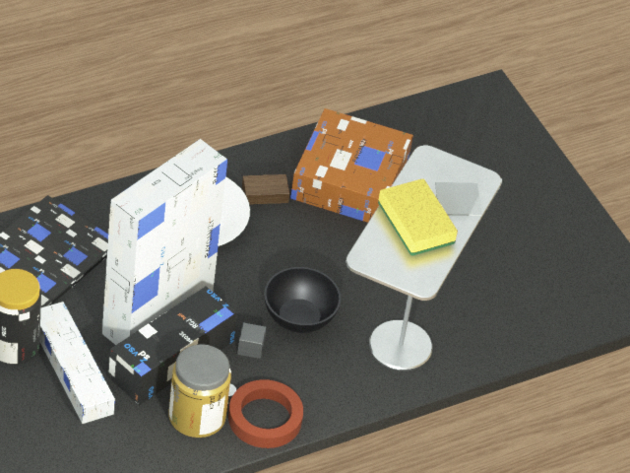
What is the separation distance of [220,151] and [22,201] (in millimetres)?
1137

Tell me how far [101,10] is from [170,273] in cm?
189.8

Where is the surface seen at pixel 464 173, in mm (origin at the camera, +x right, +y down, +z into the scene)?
(220, -92, 3896)

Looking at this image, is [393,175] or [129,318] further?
[393,175]

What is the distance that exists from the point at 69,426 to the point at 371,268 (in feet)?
1.69

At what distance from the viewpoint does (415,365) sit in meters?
4.01

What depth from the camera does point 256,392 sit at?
393.0cm

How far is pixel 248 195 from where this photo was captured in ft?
13.75

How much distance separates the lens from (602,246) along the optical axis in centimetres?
422.5

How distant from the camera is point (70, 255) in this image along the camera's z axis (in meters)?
4.08

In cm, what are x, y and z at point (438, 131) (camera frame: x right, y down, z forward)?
(20.4, -17.3, 436.2)

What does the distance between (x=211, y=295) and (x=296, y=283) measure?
0.527 ft

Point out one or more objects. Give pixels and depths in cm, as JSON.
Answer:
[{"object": "box", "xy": [74, 365], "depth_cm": 390.4}]

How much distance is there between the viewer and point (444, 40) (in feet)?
18.94

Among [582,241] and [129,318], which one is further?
[582,241]

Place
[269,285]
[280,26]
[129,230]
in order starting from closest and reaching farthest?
[129,230], [269,285], [280,26]

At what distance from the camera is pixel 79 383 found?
152.81 inches

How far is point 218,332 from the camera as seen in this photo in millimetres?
3957
